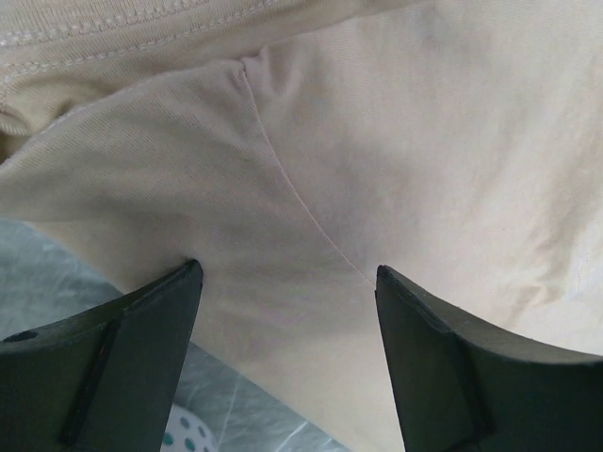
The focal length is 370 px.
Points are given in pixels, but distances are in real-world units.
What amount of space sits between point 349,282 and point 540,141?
114 mm

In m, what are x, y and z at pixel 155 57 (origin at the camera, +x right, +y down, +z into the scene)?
(-0.045, -0.053, 0.113)

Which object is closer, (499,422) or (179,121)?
(499,422)

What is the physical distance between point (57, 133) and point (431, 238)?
0.159 meters

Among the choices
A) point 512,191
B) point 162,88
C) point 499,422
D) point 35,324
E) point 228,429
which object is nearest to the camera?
point 499,422

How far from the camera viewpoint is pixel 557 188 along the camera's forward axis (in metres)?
0.195

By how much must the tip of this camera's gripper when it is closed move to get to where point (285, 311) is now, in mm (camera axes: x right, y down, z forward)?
(-1, 21, 22)

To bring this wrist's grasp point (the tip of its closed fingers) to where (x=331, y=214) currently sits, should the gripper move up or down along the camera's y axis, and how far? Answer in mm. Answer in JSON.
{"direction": "up", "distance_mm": 24}

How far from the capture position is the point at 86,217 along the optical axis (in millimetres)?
127

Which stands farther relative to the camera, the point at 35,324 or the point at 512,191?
the point at 512,191

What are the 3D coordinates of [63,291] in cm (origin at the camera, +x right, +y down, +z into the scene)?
(-9.1, 2.4, 14.1)

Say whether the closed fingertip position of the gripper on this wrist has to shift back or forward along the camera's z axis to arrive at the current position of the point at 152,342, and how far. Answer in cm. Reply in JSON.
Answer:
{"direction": "back", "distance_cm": 4.5}

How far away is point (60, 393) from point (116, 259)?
0.075m

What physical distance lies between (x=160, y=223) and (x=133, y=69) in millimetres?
53

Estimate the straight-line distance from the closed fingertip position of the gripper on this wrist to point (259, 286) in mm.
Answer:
18

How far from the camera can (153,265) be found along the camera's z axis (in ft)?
0.456

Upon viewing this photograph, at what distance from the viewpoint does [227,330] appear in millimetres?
167

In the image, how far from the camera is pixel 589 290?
24.1 cm

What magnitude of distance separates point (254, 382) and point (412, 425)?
0.110 meters

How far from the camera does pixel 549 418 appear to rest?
0.050 metres

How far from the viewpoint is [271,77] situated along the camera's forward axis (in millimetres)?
127

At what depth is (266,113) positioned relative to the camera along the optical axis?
0.131 m

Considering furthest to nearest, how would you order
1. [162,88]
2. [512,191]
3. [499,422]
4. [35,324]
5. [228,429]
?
[228,429] → [512,191] → [35,324] → [162,88] → [499,422]

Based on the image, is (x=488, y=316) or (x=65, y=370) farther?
(x=488, y=316)

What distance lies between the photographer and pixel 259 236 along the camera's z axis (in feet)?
0.488

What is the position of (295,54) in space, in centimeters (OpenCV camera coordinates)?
(-0.2, -6.0, 12.6)

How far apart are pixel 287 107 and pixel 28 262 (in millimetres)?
109
